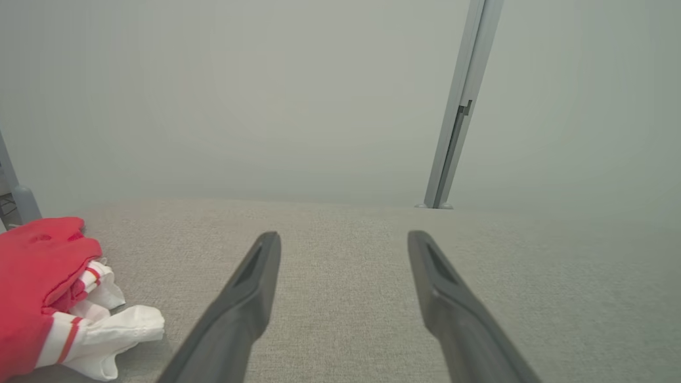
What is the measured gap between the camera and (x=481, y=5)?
66.8 centimetres

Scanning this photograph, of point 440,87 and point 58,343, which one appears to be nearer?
point 58,343

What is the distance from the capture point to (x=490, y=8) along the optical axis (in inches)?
26.60

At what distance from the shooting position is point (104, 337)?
193 millimetres

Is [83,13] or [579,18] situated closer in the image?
[83,13]

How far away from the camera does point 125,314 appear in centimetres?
20.9

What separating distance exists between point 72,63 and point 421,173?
0.78m

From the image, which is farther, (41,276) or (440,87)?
(440,87)

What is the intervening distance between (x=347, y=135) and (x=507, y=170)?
430 mm

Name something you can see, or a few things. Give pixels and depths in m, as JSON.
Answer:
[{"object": "jersey", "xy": [2, 303], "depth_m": 0.181}]

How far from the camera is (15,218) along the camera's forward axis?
1.02 metres

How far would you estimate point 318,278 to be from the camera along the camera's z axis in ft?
1.04

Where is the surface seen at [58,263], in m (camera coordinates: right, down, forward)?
(-0.208, 0.053, 0.233)

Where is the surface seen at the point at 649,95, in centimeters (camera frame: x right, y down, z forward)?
(75.6, -23.8, 75.5)

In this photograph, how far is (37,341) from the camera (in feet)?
0.57

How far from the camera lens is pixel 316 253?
36.2 cm

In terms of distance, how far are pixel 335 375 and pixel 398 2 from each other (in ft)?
2.21

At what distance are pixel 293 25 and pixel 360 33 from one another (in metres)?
0.14
